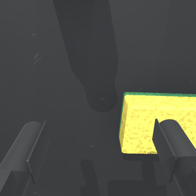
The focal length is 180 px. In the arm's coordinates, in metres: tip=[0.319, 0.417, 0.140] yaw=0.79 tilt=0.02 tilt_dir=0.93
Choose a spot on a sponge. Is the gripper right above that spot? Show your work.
Sponge: pixel (145, 116)
Where the gripper would land: (98, 76)
Offset right in the image ≈ 0.043 m
Offset up in the image ≈ -0.028 m
Image right, in the arm's axes = (cos(yaw), sin(yaw)) = (cos(0.79), sin(0.79)) = (0.704, 0.710)
Image up, in the arm's axes = (-sin(yaw), cos(yaw)) = (-0.710, 0.704)
Move = offset right × image right + offset up × image up = 0.043 × (0.704, 0.710) + (-0.028) × (-0.710, 0.704) = (0.050, 0.011) m
Target = tip + move = (0.319, 0.417) + (0.050, 0.011) = (0.369, 0.428) m
Distance to move = √(0.050² + 0.011²) = 0.051 m
Lined up (within 0.02 m)? 0.051 ≥ 0.02, so no
